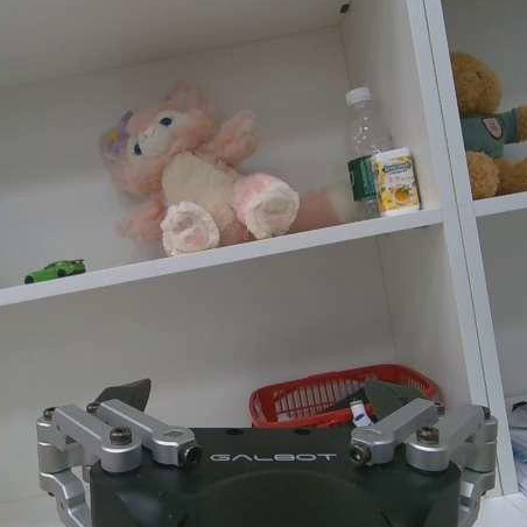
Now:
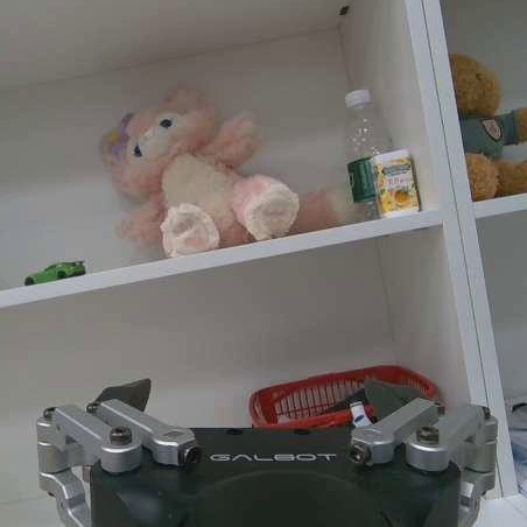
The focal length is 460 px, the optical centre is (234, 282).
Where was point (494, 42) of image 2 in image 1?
[495, 40]
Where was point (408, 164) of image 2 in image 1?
[409, 163]
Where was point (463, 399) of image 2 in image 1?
[463, 399]
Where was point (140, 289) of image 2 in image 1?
[140, 288]
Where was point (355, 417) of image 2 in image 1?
[355, 416]
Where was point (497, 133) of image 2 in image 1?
[497, 131]
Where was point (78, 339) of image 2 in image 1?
[78, 338]
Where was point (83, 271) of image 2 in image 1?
[83, 269]
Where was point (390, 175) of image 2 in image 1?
[390, 173]
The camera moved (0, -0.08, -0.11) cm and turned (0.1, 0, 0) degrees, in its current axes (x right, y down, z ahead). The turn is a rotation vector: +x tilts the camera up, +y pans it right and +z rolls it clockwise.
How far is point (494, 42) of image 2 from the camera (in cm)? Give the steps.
Same point in image 1: (495, 40)
Lens distortion: small
Without the rotation = (495, 40) rotated by (-0.1, 0, 0) degrees = (495, 41)
Shift in x = 495 - 494 = 1 px, too small to triangulate
Estimated depth: about 74.1 cm
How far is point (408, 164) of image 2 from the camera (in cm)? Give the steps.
Same point in image 1: (409, 163)
Lens distortion: small
Without the rotation = (409, 163) rotated by (-0.1, 0, 0) degrees = (409, 164)
Shift in x = 409 - 408 = 1 px, too small to triangulate
Estimated depth: about 55.5 cm
